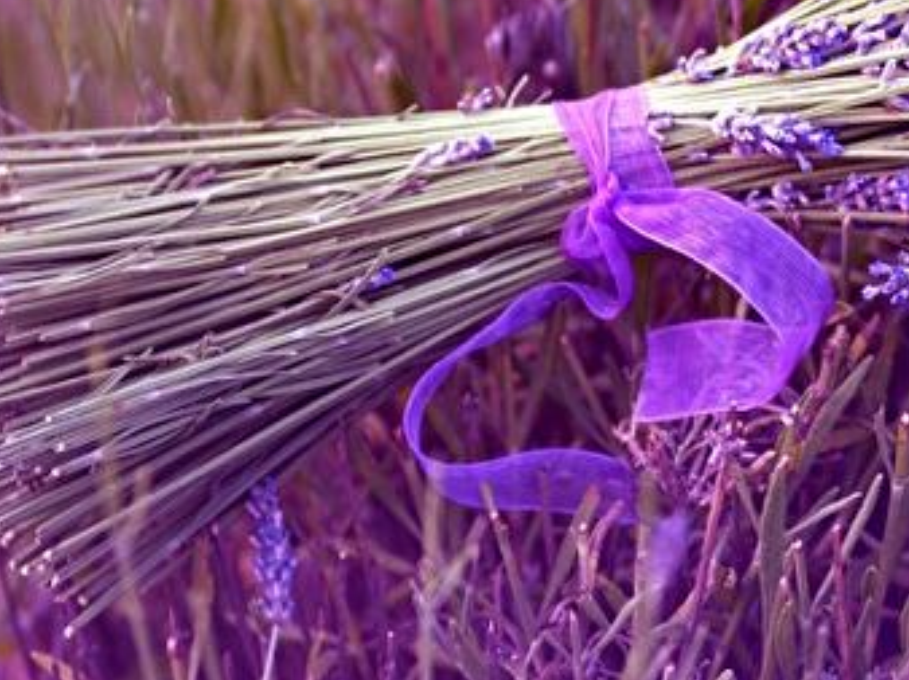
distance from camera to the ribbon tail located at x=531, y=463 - 60.3 cm
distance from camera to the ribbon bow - 60.8 cm
